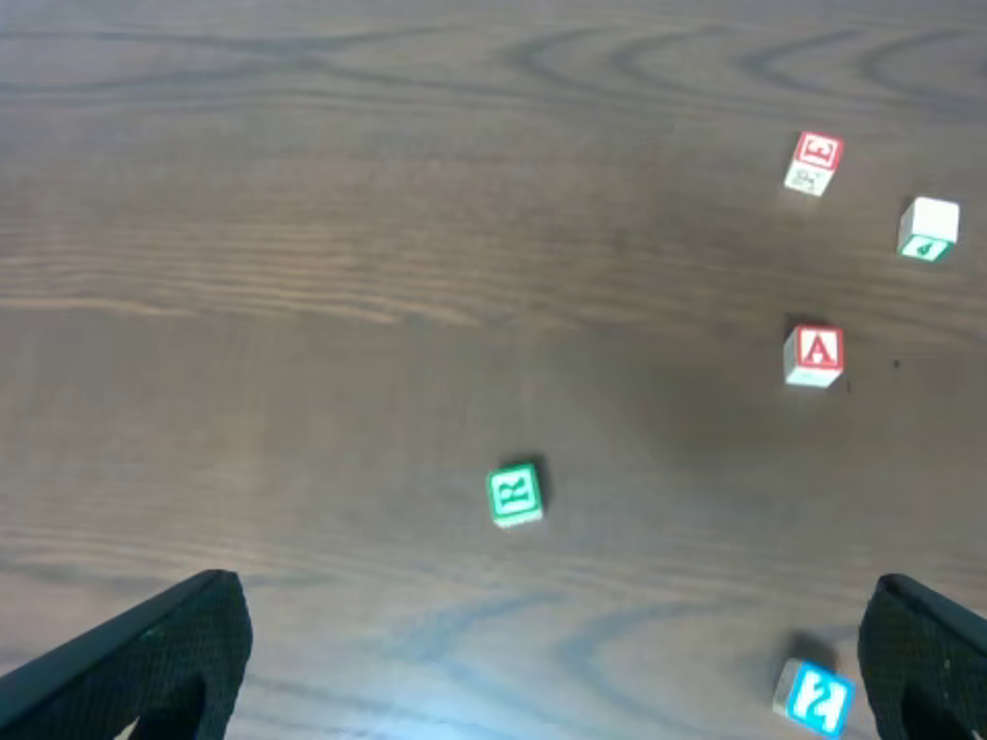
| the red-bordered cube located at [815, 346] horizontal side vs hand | right |
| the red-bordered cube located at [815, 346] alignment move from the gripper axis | right 17.3 centimeters, down 10.4 centimeters |
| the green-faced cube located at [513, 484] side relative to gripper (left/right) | left |
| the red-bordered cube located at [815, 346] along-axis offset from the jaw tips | 32.4 centimeters |
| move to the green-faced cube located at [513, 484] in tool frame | left 2.2 centimeters, down 17.2 centimeters, forward 26.9 centimeters |
